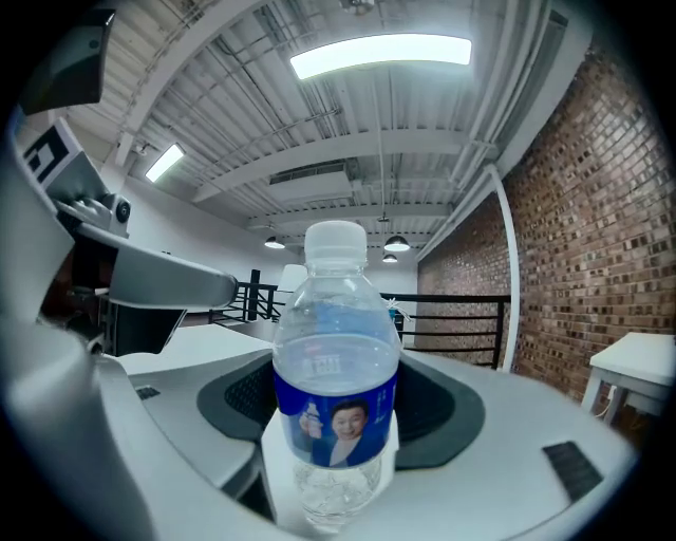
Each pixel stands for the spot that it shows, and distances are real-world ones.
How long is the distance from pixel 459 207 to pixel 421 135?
1415 millimetres

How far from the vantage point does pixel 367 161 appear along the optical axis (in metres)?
2.07

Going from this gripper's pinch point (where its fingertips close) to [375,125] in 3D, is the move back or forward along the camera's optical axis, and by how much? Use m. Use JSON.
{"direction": "forward", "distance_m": 1.376}

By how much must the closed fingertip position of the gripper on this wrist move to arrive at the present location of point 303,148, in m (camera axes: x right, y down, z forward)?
(-0.440, -1.651, 1.690)

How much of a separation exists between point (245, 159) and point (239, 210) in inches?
79.16

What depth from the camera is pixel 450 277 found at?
2783 millimetres

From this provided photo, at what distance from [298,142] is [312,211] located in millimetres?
1861

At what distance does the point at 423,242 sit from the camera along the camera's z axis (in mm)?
4331

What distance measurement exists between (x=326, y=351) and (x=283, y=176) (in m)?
2.83

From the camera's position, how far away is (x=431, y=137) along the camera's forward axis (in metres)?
1.36

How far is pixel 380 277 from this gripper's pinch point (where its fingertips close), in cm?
512.2

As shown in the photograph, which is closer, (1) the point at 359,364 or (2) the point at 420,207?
(1) the point at 359,364

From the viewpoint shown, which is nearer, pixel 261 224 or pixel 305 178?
pixel 305 178

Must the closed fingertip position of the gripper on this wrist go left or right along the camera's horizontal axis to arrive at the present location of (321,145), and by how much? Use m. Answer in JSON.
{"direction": "left", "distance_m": 0.195}

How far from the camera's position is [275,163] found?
6.372ft

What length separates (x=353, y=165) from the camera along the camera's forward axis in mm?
2107

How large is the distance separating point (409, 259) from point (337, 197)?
3290mm

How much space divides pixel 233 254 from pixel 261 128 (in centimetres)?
312.3

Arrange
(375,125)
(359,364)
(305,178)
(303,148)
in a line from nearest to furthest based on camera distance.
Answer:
(359,364) → (375,125) → (303,148) → (305,178)

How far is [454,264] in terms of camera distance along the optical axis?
8.662ft

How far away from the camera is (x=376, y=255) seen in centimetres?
512.0

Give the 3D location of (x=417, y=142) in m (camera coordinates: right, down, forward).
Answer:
(0.916, -1.449, 1.422)

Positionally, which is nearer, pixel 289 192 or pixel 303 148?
pixel 303 148

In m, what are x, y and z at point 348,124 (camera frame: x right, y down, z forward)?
(0.125, -1.710, 1.498)

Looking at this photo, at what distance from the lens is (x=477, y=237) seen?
1897 millimetres

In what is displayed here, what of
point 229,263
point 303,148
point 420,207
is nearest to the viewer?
point 303,148

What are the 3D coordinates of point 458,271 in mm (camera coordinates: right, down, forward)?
(2178, 37, 2459)
